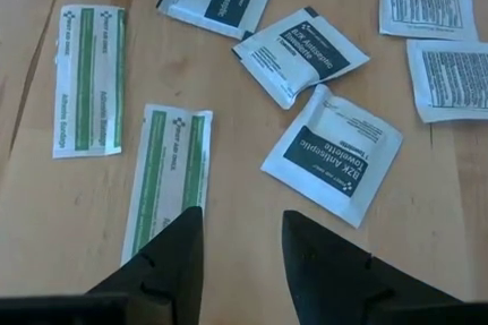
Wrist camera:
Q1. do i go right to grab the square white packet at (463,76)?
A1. yes

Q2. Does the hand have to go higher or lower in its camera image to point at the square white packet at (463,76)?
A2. It's up.

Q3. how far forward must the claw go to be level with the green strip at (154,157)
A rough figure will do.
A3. 71 millimeters forward.

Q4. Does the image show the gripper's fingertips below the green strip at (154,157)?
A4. Yes.

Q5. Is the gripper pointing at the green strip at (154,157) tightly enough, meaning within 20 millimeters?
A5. no

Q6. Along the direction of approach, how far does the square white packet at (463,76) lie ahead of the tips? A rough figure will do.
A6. 103 millimeters in the pointing direction.

